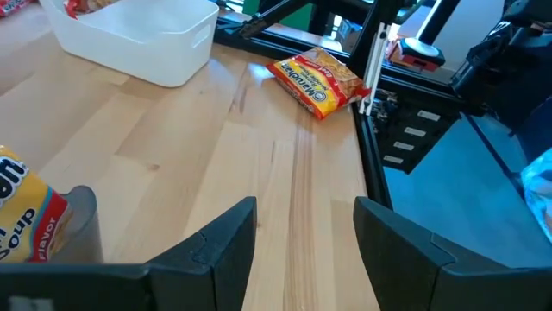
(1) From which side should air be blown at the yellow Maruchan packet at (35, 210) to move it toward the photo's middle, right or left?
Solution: left
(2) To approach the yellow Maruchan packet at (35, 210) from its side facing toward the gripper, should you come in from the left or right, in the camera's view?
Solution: right
